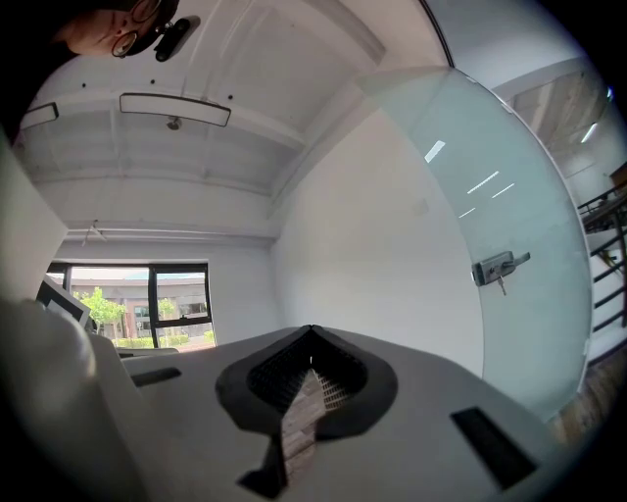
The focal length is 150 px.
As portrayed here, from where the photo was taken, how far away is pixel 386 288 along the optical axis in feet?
3.31

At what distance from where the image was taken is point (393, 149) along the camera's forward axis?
91.4 centimetres

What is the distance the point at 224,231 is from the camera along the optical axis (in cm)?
180.9

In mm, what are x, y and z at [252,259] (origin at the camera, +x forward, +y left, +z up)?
(2411, 1025, -127)

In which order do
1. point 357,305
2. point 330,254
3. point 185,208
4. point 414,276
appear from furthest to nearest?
point 185,208, point 330,254, point 357,305, point 414,276

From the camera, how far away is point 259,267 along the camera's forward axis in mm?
2444

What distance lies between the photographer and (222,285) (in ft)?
6.57

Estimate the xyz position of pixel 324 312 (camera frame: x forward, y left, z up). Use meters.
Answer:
(1.510, -0.132, -0.646)

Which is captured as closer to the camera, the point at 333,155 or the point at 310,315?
the point at 333,155

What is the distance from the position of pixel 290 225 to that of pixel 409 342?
6.078 ft

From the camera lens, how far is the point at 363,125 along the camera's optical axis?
1084 millimetres

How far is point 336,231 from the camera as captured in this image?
4.556 ft

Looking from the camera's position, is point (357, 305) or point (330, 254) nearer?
point (357, 305)

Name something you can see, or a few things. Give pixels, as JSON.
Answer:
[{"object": "door", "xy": [489, 185]}]

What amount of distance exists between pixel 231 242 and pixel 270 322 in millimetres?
1431

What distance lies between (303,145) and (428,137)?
1.78 m

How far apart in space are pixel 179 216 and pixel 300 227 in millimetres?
1808

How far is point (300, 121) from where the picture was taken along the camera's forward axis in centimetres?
175.1
